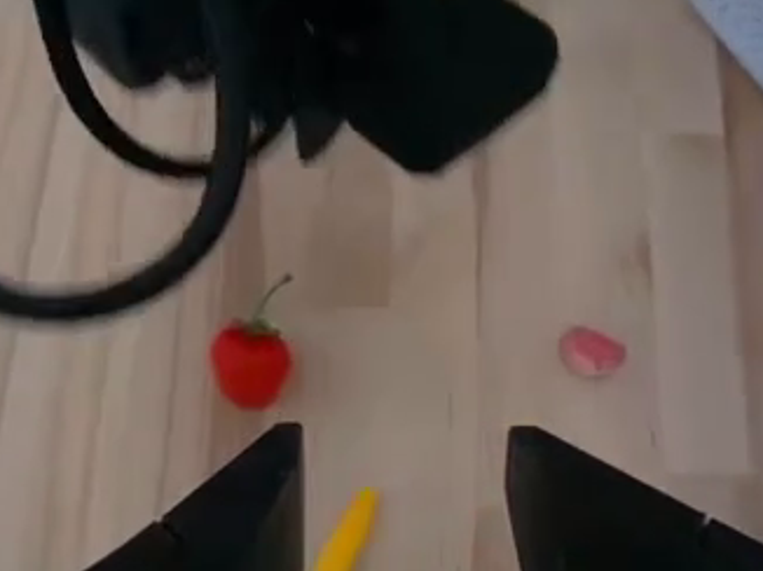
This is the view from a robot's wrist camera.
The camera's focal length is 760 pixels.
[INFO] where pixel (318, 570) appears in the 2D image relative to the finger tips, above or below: below
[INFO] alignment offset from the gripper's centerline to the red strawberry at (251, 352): 5.4 centimeters to the left, 8.1 centimeters down
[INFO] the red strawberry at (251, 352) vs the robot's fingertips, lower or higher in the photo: higher
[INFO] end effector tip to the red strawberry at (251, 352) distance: 27.2 centimeters
